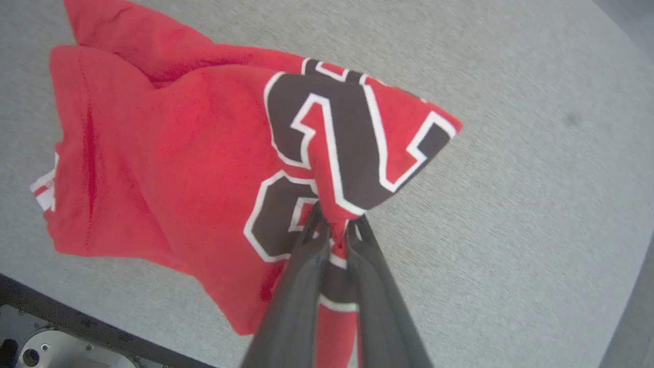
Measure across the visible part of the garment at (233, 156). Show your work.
True size ≈ 12.7 cm
Edge pixels: (196, 278), (267, 49)
Apparent size = sqrt((267 - 196)^2 + (278 - 49)^2) = 240 px
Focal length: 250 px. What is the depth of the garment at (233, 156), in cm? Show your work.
Depth = focal length * true size / apparent size = 250 * 12.7 / 240 = 13.2 cm
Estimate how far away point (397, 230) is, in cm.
19.5
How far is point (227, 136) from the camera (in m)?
0.122
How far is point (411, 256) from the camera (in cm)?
19.8
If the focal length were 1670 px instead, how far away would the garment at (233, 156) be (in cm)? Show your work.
Depth = focal length * true size / apparent size = 1670 * 12.7 / 240 = 88.4 cm
